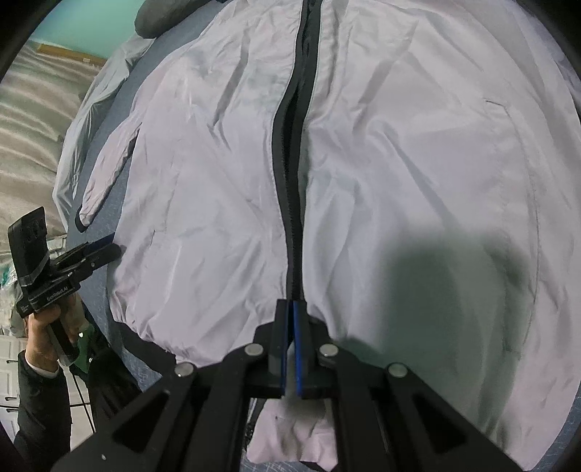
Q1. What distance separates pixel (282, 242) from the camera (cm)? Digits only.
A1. 13.0

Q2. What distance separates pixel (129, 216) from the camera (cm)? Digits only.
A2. 21.5

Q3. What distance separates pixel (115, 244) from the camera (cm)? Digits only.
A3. 21.7

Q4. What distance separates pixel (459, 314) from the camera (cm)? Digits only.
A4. 8.1

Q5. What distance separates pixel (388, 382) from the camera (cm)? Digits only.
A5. 6.1

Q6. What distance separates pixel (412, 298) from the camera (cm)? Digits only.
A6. 9.5

